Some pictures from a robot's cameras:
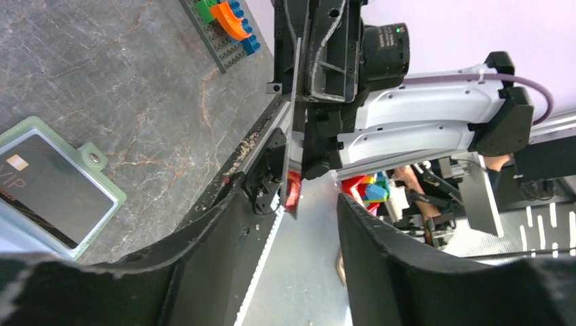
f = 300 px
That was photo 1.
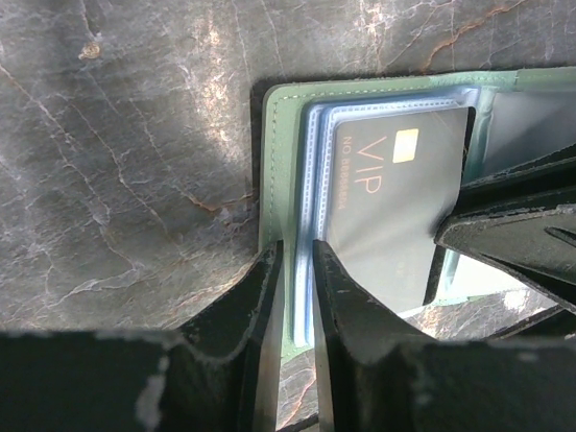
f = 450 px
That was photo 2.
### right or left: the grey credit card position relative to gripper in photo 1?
left

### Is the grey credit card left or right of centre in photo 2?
right

